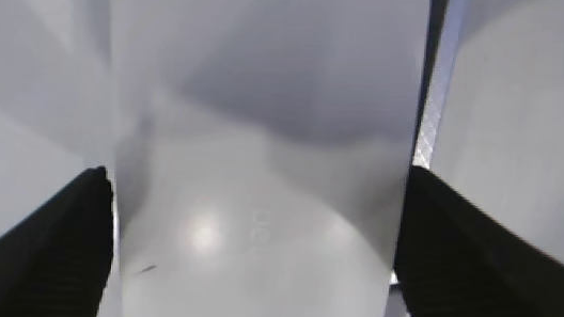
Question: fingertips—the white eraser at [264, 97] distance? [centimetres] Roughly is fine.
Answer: 3 cm

